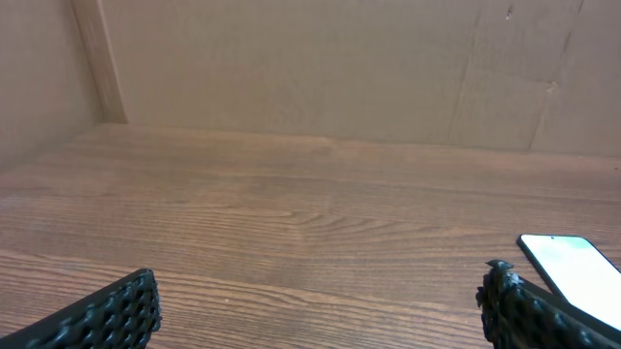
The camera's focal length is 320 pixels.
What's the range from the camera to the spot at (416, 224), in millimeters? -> About 387mm.
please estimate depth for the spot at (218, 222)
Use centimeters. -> About 38.9cm.
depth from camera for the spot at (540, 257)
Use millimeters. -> About 327mm.
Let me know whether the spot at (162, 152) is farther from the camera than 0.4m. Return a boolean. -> True
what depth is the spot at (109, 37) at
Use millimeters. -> About 601mm.
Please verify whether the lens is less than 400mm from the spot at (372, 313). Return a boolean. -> True
